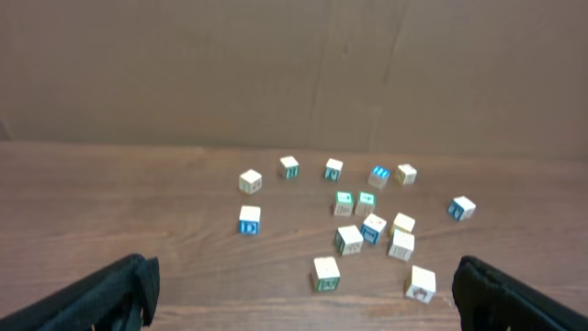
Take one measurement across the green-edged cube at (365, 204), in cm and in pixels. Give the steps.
Physical size ≈ 3.9 cm
Opposite edges: (363, 215), (368, 193)
Size in pixels = √((368 - 363)² + (215 - 193)²) = 23 px
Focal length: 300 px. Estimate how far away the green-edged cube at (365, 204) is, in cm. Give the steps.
Depth = focal length × physical size / size in pixels = 300 × 3.9 / 23 = 50.9 cm
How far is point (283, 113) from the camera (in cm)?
65.6
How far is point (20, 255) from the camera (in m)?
0.391
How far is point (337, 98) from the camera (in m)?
0.649
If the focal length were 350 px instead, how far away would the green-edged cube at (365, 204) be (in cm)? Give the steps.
Depth = focal length × physical size / size in pixels = 350 × 3.9 / 23 = 59.3 cm
